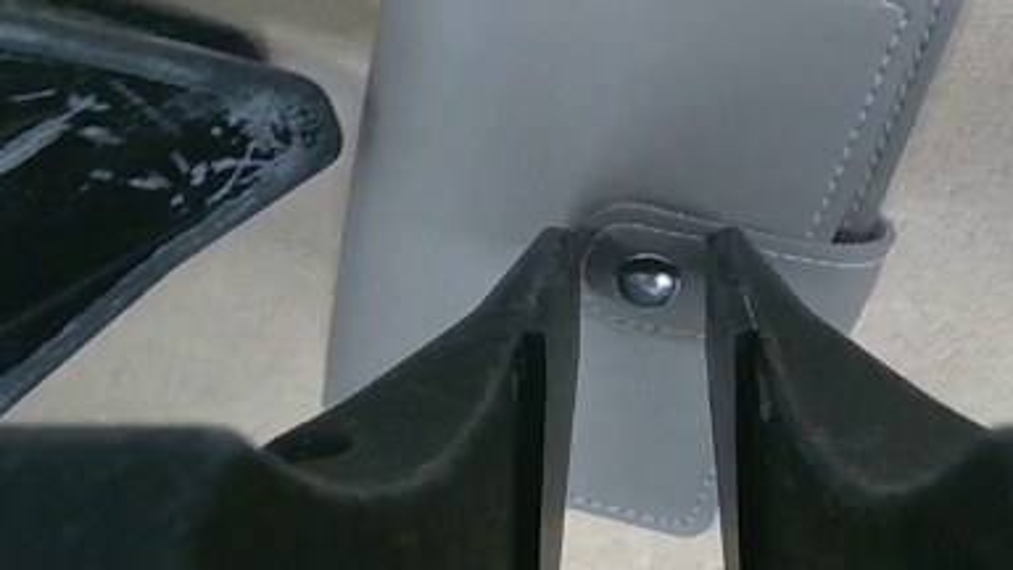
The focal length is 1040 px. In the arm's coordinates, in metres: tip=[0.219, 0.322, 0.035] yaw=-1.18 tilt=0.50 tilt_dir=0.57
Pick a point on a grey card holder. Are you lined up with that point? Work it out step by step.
Grey card holder: pixel (637, 59)
Where the gripper would land: (649, 218)
Offset right in the image ~ -0.001 m
Offset up in the image ~ 0.025 m
Image right, in the arm's axes = (cos(yaw), sin(yaw)) = (cos(-1.18), sin(-1.18)) = (0.381, -0.925)
Image up, in the arm's axes = (-sin(yaw), cos(yaw)) = (0.925, 0.381)
Move = offset right * image right + offset up * image up = -0.001 * (0.381, -0.925) + 0.025 * (0.925, 0.381) = (0.023, 0.010) m
New position = tip + move = (0.219, 0.322) + (0.023, 0.010) = (0.242, 0.332) m
Distance to move = sqrt(0.023**2 + 0.010**2) = 0.025 m
Lined up (within 0.02 m)? 0.025 >= 0.02, so no
